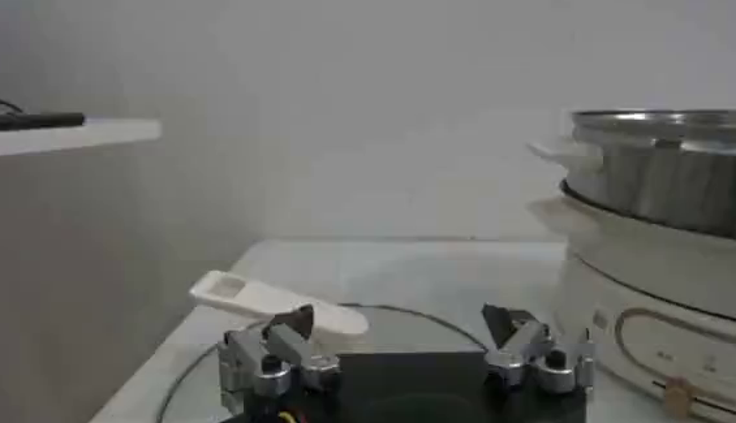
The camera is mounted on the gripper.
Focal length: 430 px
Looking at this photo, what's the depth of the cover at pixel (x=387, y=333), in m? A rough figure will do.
0.46 m.

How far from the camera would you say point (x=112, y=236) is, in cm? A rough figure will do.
80 cm.

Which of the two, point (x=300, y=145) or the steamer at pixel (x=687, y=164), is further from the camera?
Point (x=300, y=145).

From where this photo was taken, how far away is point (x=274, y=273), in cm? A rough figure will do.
63 cm.

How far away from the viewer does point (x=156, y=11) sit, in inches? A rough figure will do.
26 in.

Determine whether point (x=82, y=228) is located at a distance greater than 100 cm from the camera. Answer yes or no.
No.

